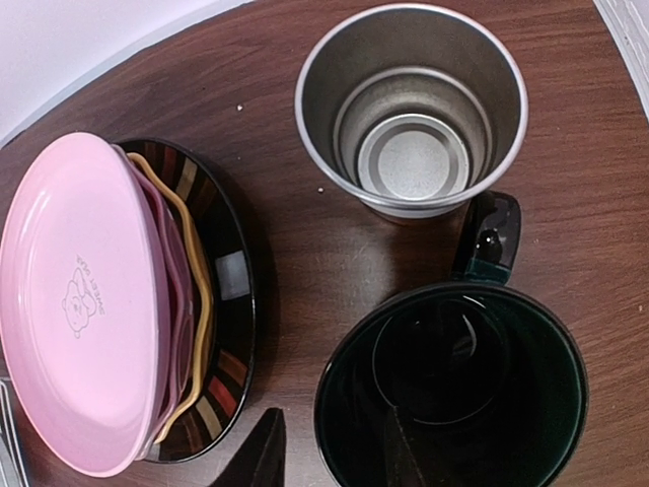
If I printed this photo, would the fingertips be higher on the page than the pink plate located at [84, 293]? no
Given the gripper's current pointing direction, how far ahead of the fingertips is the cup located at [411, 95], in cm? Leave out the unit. 10.0
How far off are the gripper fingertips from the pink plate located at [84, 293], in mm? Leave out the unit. 166
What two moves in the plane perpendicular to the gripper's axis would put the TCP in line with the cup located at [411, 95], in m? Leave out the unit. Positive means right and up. 0.036, 0.090
